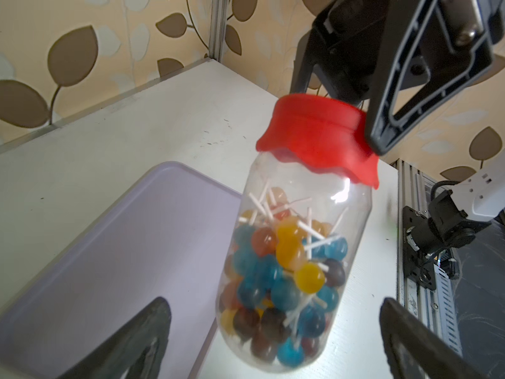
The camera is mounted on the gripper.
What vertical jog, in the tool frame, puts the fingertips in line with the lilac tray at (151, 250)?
down 5.3 in
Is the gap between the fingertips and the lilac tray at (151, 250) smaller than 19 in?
yes
